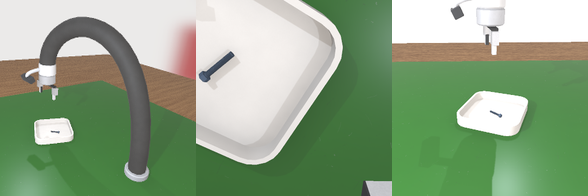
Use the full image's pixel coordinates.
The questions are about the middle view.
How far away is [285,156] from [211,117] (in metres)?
0.094

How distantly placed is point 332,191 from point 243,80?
0.589 ft

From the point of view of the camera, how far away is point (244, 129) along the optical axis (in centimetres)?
29.0

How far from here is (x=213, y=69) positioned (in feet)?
0.831

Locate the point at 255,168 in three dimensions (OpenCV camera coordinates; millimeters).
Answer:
(-45, 84, 316)

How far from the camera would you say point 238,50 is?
9.98 inches

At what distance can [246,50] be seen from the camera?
0.254 metres

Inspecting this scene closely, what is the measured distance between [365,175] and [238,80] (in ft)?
0.625

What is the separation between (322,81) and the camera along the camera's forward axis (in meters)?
0.243

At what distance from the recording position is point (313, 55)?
25.7 centimetres

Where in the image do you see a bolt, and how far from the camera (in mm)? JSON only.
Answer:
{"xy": [215, 67], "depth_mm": 253}

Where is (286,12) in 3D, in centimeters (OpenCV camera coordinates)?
(-0.7, -7.6, 24.0)

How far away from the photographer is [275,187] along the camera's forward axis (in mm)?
328

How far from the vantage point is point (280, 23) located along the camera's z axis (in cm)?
24.3

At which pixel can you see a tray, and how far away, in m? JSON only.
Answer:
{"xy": [249, 82], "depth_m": 0.267}
